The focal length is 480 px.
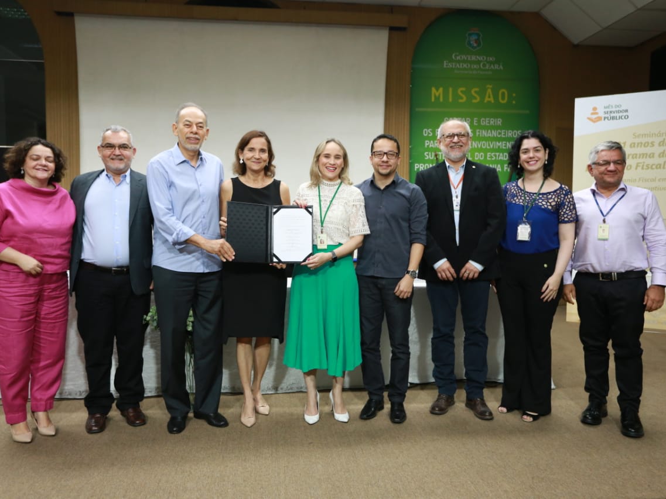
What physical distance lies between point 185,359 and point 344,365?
1.01 meters

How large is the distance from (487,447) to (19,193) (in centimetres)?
276

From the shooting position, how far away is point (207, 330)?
106 inches

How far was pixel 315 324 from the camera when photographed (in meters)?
2.71

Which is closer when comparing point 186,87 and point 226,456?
point 226,456

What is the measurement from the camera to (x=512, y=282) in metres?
2.83

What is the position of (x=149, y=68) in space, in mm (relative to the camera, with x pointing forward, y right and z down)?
(5879, -2265, -2228)

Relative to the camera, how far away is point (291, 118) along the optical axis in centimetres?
620

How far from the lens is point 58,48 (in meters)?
5.75

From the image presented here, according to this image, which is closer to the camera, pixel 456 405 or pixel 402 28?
pixel 456 405

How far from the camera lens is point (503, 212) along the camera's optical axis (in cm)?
280

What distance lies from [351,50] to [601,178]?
427 cm

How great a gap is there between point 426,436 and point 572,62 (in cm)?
629

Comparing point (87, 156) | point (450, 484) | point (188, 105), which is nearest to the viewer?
point (450, 484)

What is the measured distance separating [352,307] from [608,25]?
5803 millimetres

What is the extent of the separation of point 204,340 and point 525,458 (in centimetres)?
178

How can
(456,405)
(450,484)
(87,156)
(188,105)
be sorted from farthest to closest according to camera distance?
(87,156) → (456,405) → (188,105) → (450,484)

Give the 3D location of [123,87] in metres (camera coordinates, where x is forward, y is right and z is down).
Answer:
(5.87, -2.57, -2.00)

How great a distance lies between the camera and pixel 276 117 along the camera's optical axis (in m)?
6.16

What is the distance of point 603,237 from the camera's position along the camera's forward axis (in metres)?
2.69

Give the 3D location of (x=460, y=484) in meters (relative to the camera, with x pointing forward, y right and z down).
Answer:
(2.14, 0.57, 1.05)

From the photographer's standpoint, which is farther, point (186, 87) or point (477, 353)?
point (186, 87)

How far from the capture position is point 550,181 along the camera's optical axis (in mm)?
2838
